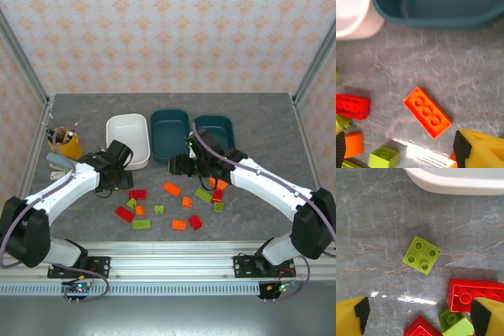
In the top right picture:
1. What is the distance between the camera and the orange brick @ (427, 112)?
Roughly 229 millimetres
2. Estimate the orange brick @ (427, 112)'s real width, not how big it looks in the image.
Roughly 33 millimetres
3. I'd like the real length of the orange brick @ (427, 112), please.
Roughly 65 millimetres
